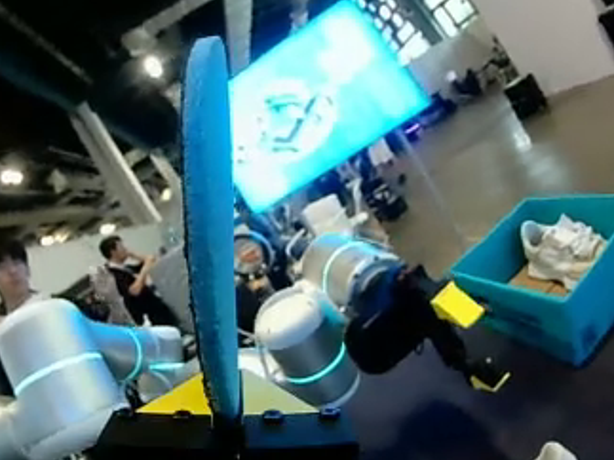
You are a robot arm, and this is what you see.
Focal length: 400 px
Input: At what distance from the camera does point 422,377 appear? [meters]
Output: 0.801 meters
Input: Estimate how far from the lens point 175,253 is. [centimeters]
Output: 320.4 centimeters
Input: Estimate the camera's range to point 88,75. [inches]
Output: 207.8 inches
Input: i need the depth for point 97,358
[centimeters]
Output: 41.2 centimeters
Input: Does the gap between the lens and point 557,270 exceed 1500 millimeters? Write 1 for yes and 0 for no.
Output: 0
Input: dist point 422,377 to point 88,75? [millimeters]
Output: 6390 millimeters
